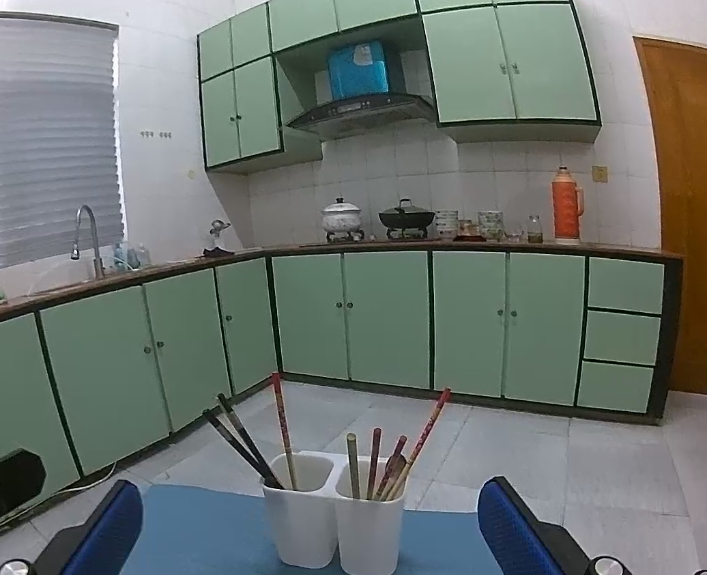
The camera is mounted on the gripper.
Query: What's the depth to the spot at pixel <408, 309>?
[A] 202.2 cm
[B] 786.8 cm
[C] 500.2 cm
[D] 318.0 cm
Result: [A]
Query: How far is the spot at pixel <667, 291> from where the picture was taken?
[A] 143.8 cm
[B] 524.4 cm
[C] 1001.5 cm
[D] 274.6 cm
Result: [A]
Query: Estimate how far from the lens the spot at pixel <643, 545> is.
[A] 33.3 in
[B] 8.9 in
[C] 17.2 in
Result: [A]
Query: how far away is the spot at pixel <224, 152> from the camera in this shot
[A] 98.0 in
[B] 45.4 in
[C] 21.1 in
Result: [A]
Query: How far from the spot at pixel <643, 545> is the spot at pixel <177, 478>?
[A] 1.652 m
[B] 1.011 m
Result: [A]
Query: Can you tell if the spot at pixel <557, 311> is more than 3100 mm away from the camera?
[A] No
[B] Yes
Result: [A]
